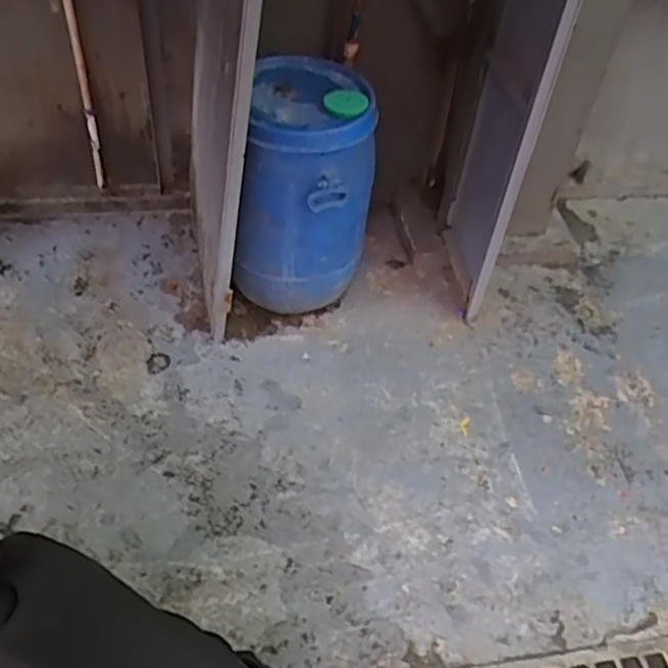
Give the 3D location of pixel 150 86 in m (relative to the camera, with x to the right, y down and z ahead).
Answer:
(-0.476, -0.644, 1.786)

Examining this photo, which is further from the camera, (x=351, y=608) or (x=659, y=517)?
(x=659, y=517)

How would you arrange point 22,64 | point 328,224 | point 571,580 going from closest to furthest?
point 571,580
point 328,224
point 22,64

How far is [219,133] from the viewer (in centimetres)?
146.5

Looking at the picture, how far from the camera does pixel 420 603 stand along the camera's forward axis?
1348 mm

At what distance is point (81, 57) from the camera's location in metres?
1.731

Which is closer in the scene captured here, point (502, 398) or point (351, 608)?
point (351, 608)

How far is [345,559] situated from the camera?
54.86 inches

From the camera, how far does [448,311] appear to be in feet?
6.127

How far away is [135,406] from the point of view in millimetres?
1599

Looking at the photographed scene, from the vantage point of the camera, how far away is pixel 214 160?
152.0 centimetres

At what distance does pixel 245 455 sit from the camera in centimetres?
153.2

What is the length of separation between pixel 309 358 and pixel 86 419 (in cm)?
53.8

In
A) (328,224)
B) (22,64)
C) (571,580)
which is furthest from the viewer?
(22,64)

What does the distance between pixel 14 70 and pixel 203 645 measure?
155.7 centimetres

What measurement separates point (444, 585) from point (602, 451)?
1.763 ft

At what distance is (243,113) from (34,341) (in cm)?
81.2

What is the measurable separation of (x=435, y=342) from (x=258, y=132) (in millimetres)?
726

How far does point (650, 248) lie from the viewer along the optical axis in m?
2.227

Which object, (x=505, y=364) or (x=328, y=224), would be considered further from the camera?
(x=505, y=364)

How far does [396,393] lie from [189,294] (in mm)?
617

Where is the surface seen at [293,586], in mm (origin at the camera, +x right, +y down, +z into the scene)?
(-79, 493, 1346)

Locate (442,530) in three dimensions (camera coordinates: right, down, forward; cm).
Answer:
(22.9, 41.6, 145.5)
